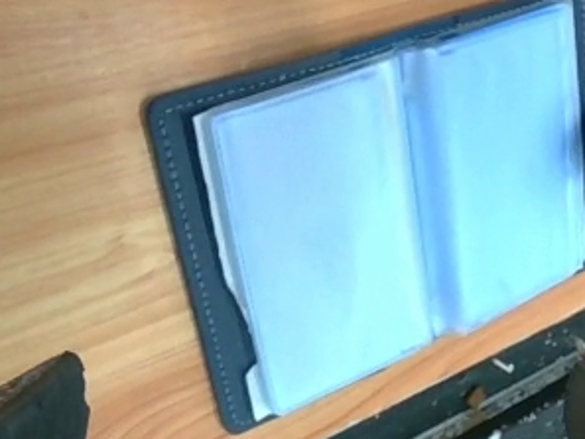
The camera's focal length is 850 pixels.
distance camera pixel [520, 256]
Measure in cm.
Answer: 28.7 centimetres
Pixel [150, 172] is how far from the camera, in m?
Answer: 0.226 metres
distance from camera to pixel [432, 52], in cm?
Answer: 25.1 centimetres
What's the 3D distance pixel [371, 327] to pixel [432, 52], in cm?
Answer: 8.5 centimetres
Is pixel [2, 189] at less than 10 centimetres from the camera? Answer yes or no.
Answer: no
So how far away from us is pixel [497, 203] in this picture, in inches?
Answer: 10.8 inches
